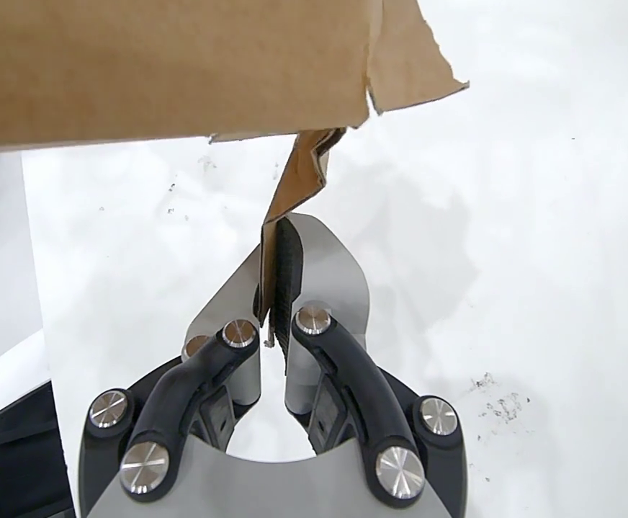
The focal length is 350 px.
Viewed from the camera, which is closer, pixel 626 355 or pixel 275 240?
pixel 275 240

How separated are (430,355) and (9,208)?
182.4cm

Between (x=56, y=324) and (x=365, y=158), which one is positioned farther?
(x=56, y=324)

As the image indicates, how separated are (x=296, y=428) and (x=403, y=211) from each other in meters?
0.145

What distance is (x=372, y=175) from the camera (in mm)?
233

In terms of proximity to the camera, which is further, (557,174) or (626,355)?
(557,174)

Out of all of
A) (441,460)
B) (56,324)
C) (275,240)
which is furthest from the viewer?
(56,324)

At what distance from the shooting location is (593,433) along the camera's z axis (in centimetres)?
17.2

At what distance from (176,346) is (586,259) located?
256 mm

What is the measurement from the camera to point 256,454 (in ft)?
0.691

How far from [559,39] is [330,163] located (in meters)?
0.171

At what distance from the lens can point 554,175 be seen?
20.2 centimetres

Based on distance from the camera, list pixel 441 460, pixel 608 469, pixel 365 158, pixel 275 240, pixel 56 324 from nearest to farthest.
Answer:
pixel 441 460 → pixel 275 240 → pixel 608 469 → pixel 365 158 → pixel 56 324

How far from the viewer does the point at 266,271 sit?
10.5 centimetres

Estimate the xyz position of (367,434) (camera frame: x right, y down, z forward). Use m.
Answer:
(0.009, 0.032, 0.066)

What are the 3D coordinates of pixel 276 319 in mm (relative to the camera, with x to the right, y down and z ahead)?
(-14, 21, 114)

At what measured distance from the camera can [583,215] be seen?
0.637 ft

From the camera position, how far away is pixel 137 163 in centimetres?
29.6

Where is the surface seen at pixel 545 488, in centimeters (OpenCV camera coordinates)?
(10.9, 10.9, 17.2)

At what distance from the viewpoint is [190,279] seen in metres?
0.252

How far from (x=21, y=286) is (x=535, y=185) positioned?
1.617m

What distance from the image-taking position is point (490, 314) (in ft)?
0.643

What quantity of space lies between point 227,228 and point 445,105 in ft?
0.574
